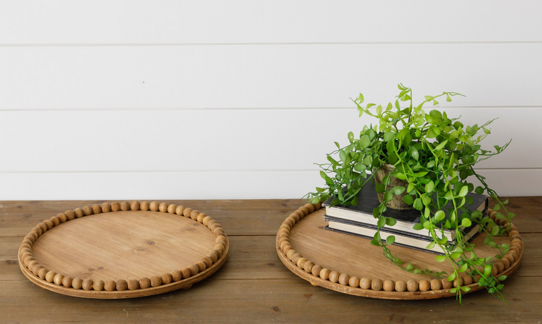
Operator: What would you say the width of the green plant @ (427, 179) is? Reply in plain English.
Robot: Width-wise, the green plant @ (427, 179) comes in at 256mm.
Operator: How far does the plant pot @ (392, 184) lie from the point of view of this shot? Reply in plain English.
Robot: Measured from the camera, the plant pot @ (392, 184) is 1175mm away.
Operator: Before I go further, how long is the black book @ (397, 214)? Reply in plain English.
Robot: From one end to the other, the black book @ (397, 214) is roughly 248mm.
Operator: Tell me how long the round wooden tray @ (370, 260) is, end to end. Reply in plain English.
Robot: Judging from the image, the round wooden tray @ (370, 260) is about 354mm long.
